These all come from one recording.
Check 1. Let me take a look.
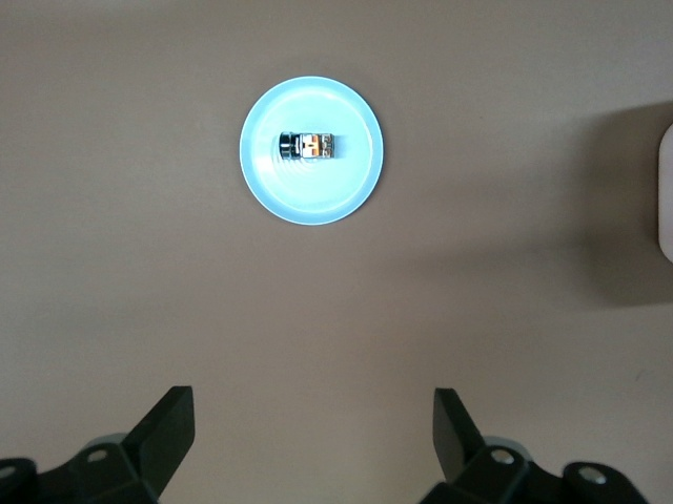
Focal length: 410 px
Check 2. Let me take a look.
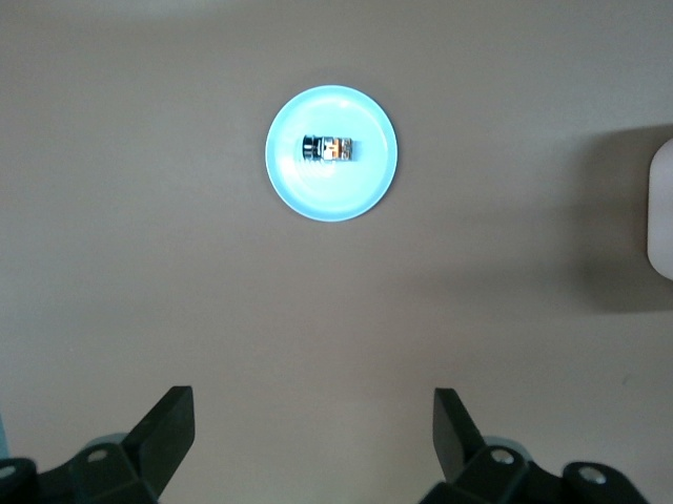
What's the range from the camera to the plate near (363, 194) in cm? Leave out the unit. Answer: 58.5
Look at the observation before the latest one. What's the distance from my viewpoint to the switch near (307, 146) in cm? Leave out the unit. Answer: 50.5
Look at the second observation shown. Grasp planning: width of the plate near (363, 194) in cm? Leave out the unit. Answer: 18.8
